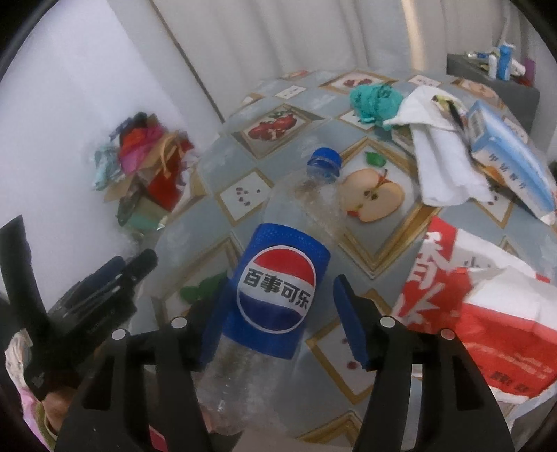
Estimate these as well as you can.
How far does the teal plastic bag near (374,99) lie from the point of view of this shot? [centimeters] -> About 21.8cm
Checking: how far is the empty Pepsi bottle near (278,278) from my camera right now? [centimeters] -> About 12.0cm
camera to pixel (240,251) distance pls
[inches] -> About 8.6in
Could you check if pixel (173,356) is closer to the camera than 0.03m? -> No
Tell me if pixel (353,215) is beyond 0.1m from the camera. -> Yes
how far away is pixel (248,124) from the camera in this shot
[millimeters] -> About 363mm
